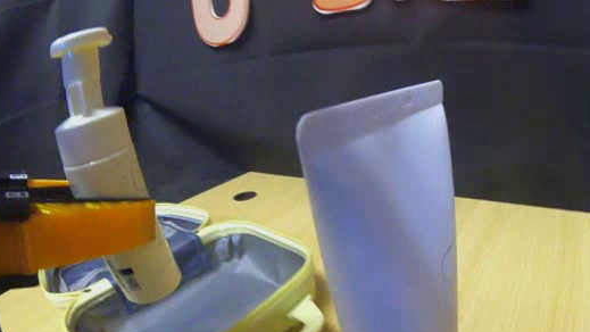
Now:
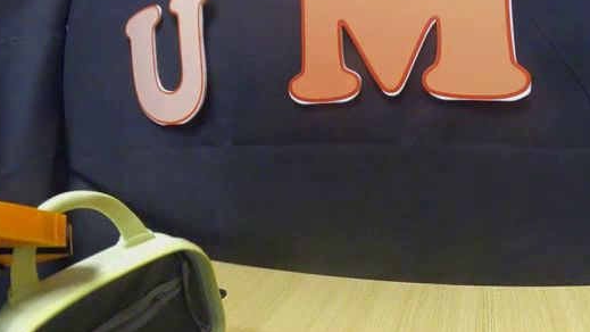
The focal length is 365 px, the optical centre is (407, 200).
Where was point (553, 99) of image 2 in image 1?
[556, 1]
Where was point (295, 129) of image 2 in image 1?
[321, 37]
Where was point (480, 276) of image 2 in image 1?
[495, 190]
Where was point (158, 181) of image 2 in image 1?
[209, 96]
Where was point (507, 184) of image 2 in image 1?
[516, 86]
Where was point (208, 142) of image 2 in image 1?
[252, 56]
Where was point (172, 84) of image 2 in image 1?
[222, 11]
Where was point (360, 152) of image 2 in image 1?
[377, 57]
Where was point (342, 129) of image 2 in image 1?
[361, 34]
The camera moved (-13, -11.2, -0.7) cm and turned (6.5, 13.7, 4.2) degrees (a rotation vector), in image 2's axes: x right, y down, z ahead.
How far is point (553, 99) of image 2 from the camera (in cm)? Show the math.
In image 1: (556, 1)
Lens distortion: too large to triangulate
Depth: about 47.1 cm
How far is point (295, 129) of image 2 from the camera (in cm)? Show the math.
In image 1: (321, 37)
Lens distortion: too large to triangulate
Depth: about 56.9 cm
